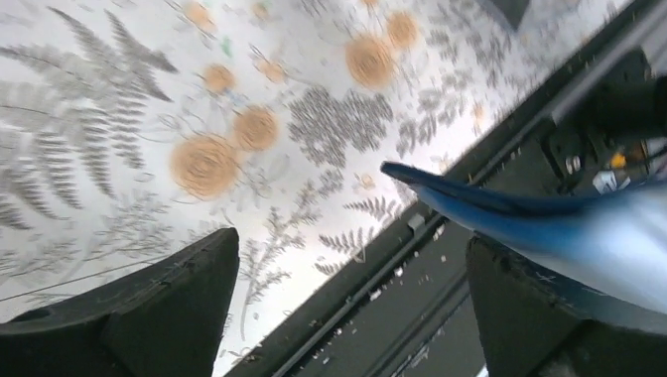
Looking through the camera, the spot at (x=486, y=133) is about 15 inches away.
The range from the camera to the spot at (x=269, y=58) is 12 inches.
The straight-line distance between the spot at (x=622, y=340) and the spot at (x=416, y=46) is 13 inches.
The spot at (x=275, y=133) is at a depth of 12 inches.
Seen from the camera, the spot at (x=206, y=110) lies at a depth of 11 inches.
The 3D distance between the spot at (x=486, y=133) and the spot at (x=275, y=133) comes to 8 inches.
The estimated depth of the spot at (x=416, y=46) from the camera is 14 inches.
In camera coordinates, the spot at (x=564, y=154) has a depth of 16 inches.
